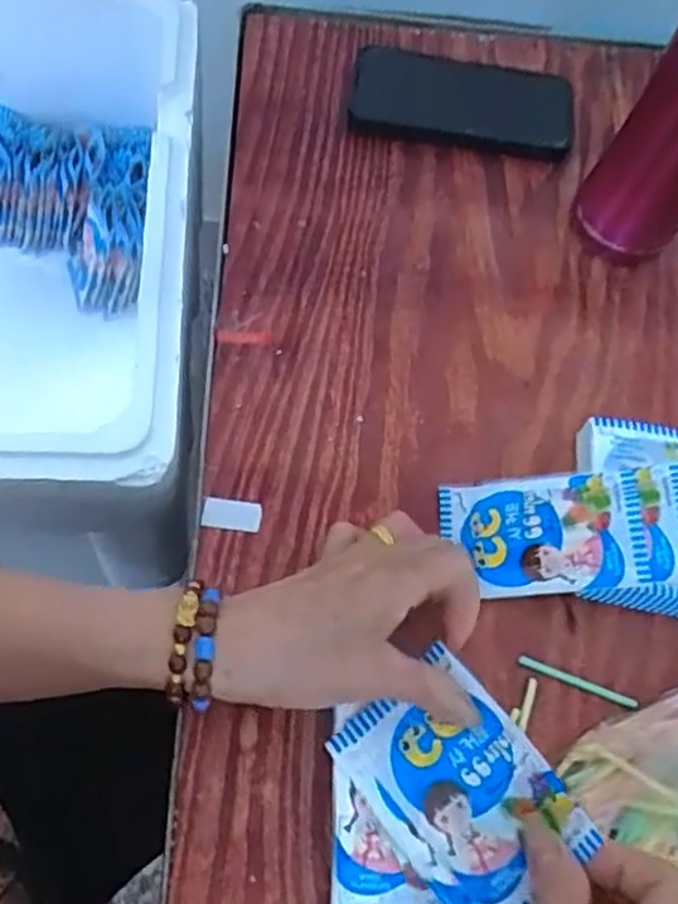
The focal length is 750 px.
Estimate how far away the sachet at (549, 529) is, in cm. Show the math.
Opposite edges: (440, 534), (626, 513)
Actual span across the view ≈ 10.2 cm
Span in pixels = √((626 − 440)² + (534 − 513)²) = 187 px
Distance = focal length × actual span / span in pixels = 750 × 10.2 / 187 = 40.9 cm
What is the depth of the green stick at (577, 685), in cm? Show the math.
Opposite edges: (517, 659), (639, 707)
Actual span across the view ≈ 6.9 cm
Span in pixels = √((639 − 517)² + (707 − 659)²) = 131 px
Distance = focal length × actual span / span in pixels = 750 × 6.9 / 131 = 39.5 cm
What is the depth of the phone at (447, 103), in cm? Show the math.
Opposite edges: (351, 84), (573, 121)
Actual span across the view ≈ 16.9 cm
Span in pixels = √((573 − 351)² + (121 − 84)²) = 225 px
Distance = focal length × actual span / span in pixels = 750 × 16.9 / 225 = 56.3 cm
